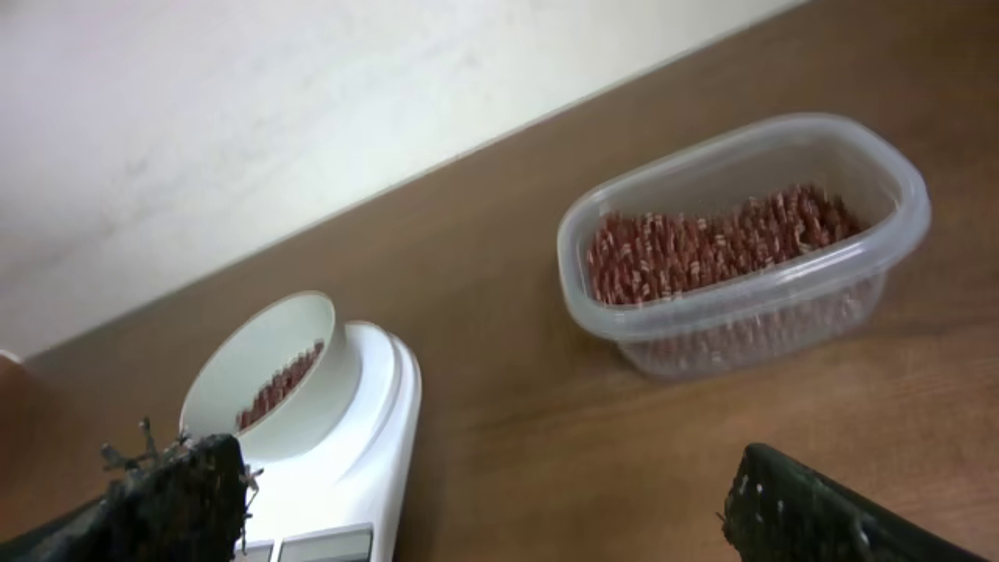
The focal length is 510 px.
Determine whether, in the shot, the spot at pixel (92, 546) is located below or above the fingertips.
below

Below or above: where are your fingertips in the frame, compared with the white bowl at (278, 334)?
below

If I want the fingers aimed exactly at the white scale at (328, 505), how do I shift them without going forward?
0.100 m to the left; 0.174 m down

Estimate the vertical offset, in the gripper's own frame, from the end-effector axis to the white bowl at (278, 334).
0.123 m down

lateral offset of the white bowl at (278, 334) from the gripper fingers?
0.164 m to the left

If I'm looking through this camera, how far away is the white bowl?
approx. 0.379 m

